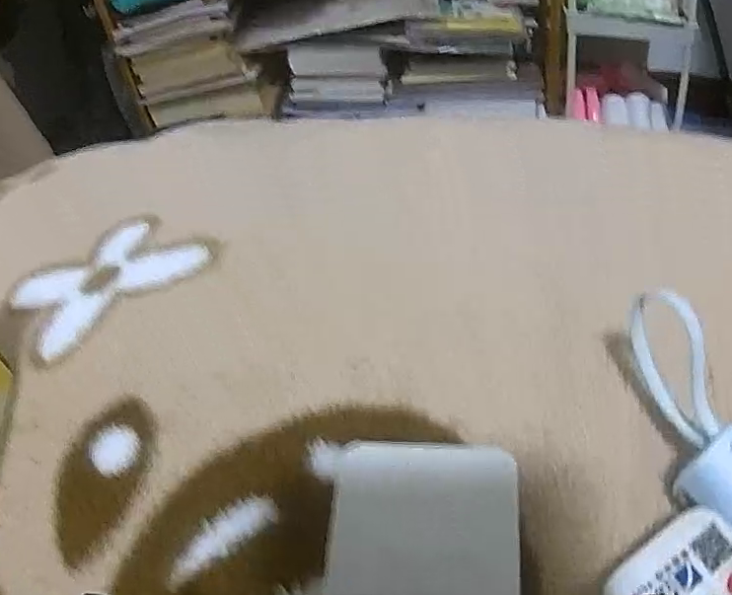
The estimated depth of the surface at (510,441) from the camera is 7 inches.
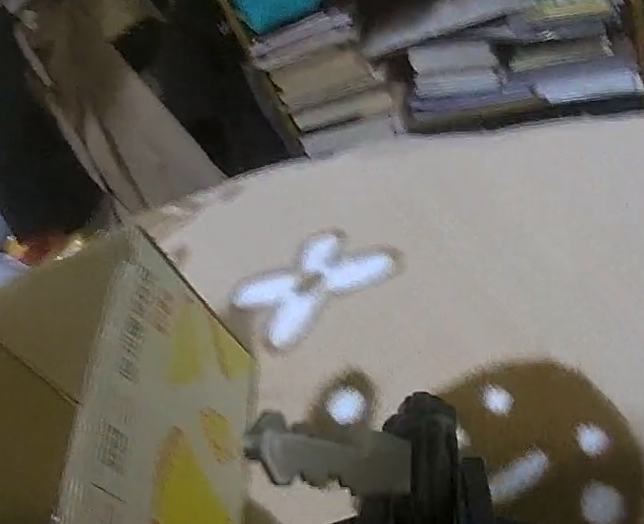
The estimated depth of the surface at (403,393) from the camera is 11 inches.
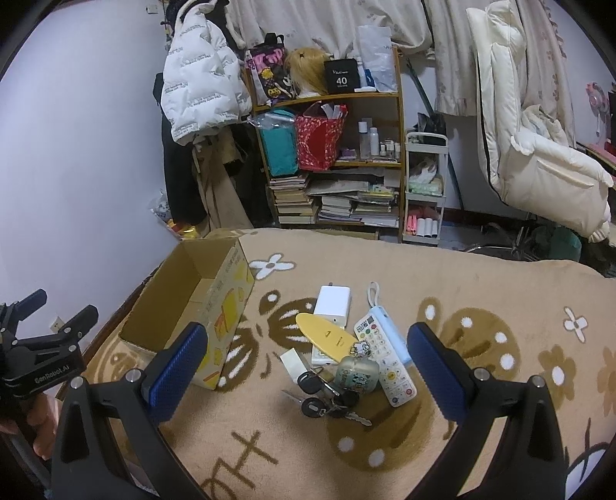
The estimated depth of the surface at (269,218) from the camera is 54 inches.
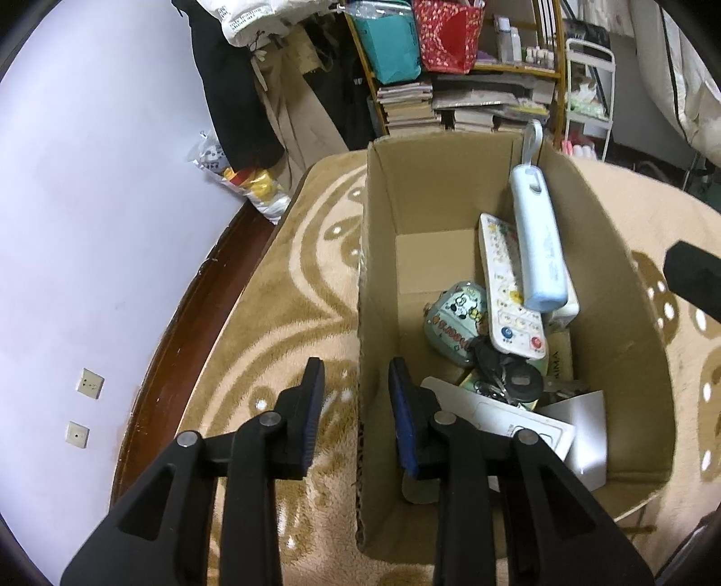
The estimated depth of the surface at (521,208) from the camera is 7 inches.
